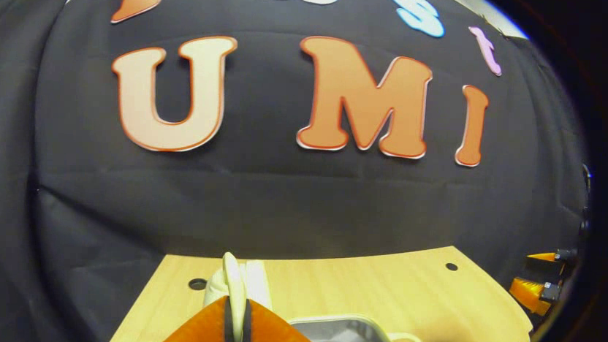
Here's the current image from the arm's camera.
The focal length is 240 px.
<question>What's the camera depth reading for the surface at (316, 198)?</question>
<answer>It's about 25.6 inches away.</answer>
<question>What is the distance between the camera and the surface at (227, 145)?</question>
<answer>21.7 inches.</answer>
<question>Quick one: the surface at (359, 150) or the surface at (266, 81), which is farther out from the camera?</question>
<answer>It would be the surface at (359, 150).</answer>
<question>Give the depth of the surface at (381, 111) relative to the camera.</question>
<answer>I'd say 23.5 inches.</answer>
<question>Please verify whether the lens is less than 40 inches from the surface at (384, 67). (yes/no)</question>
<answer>yes</answer>
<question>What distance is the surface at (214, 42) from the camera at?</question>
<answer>That's 18.3 inches.</answer>
